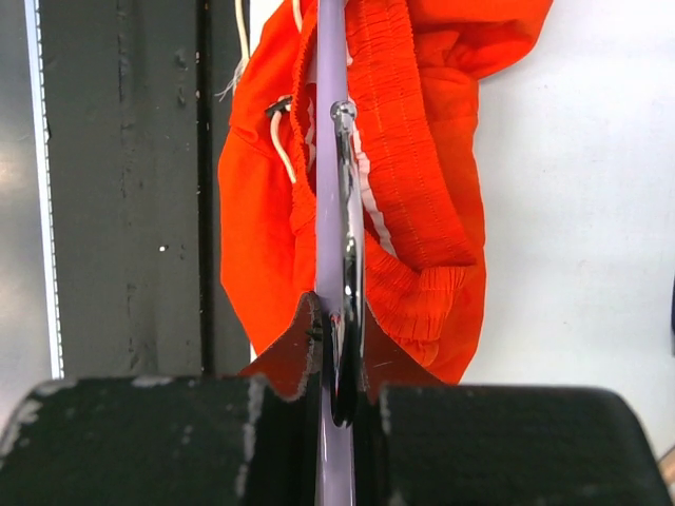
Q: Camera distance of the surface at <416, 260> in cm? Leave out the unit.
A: 28.7
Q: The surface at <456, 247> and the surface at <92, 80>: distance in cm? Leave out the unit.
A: 30.7
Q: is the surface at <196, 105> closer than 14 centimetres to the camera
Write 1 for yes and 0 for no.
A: 0
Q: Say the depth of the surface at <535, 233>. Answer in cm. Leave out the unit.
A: 36.6
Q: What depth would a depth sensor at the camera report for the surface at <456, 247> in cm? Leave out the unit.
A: 28.2
